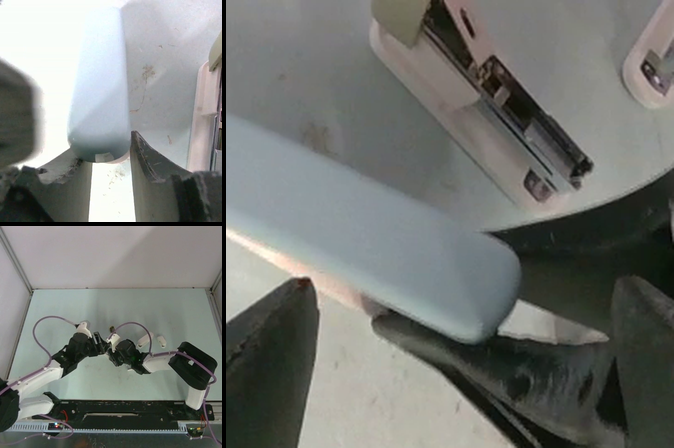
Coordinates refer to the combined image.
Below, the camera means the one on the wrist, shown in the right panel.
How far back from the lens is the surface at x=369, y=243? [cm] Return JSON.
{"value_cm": 20.1}
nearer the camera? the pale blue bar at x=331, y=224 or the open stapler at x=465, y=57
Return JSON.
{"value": "pale blue bar"}
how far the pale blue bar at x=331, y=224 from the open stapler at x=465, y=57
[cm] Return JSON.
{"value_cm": 8.5}
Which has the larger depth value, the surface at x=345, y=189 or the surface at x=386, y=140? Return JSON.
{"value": "surface at x=386, y=140"}
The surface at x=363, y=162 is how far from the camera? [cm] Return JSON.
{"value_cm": 26.2}
